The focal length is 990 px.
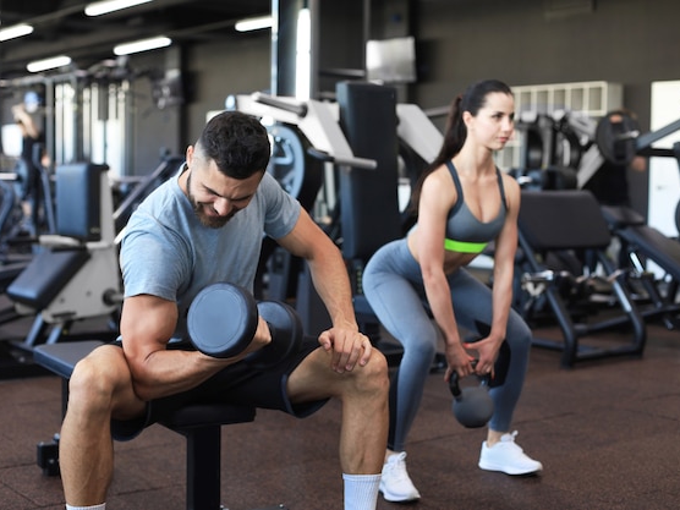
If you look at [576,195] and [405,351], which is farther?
[576,195]

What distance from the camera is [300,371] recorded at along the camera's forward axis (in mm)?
1992

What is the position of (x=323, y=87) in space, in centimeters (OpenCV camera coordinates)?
(-9, -96, 565)

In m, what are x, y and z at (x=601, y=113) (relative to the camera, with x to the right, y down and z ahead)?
(2.40, -1.30, 9.12)

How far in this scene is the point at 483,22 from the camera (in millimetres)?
10326

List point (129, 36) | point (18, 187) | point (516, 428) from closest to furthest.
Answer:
point (516, 428) → point (18, 187) → point (129, 36)

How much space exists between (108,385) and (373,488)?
586 mm

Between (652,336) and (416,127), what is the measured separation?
214 cm

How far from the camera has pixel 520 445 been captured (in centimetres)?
320

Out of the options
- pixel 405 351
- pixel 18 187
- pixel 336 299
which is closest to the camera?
pixel 336 299

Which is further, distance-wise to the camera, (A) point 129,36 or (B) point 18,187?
(A) point 129,36

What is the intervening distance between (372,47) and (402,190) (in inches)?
106

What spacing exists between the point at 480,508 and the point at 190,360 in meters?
1.06

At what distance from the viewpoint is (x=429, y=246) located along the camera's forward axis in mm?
2651

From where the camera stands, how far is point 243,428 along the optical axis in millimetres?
3370

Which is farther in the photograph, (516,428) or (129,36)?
(129,36)

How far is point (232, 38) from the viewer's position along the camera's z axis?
13.6 metres

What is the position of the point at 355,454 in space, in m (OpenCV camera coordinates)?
(0.03, 0.40, 2.01)

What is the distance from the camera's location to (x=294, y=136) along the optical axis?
4.39 m

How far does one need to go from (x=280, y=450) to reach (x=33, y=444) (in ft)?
2.57

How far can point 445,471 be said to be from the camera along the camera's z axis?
9.47ft

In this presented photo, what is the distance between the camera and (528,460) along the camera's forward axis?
9.30 ft

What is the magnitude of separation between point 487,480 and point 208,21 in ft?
37.9
